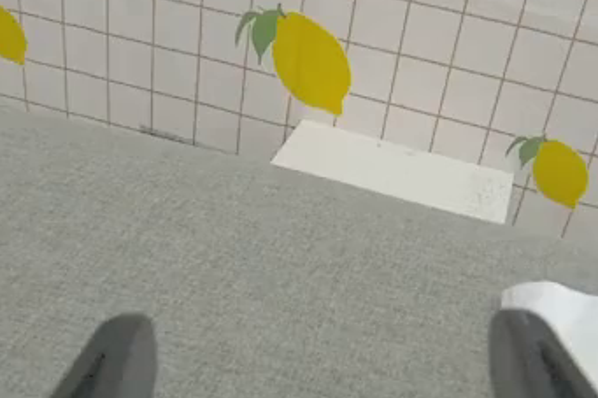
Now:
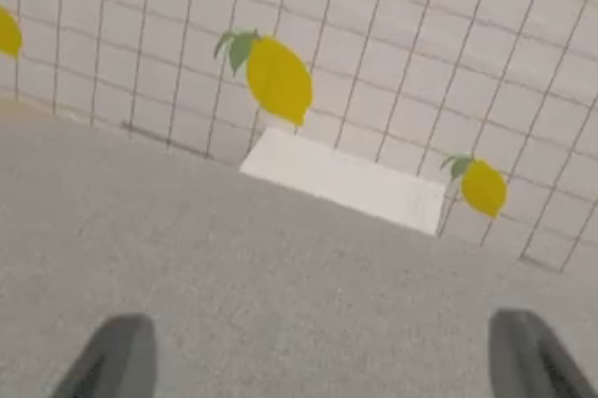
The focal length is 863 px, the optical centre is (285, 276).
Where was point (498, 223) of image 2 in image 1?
[581, 213]
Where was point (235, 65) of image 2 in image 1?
[260, 50]
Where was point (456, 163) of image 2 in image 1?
[526, 146]
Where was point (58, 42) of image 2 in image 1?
[64, 41]
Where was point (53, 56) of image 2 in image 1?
[61, 57]
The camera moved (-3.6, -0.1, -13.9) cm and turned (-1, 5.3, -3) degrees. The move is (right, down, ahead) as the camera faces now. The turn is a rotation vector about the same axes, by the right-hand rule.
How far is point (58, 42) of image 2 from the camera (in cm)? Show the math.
Match in image 1: (64, 41)
Lens distortion: small
Corrected for the turn = (64, 41) rotated by (1, -5.3, 3) degrees = (-11, 4)
Parallax in x = -11 - 58 = -69 px
Pixels from centre = -11 - 285 = -296 px
Depth = (focal length * move right - pixels from centre * move ahead) / parallax = (863 * (-3.6) - (-296) * (-13.9)) / (-69) = (-3106.8 - 4114.4) / (-69) = -7221.2 / (-69) = 104.7 cm
